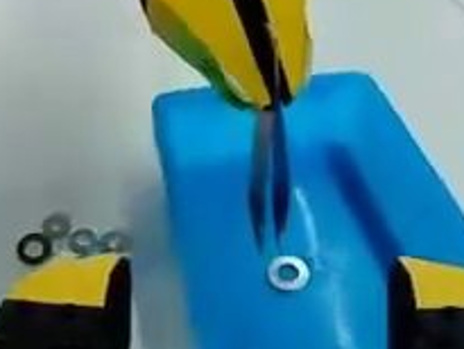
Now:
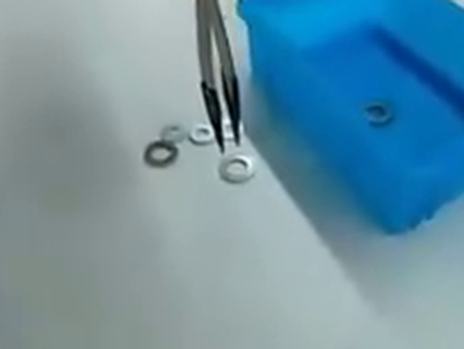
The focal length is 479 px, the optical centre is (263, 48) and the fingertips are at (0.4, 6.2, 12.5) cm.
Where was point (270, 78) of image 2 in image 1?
[172, 196]
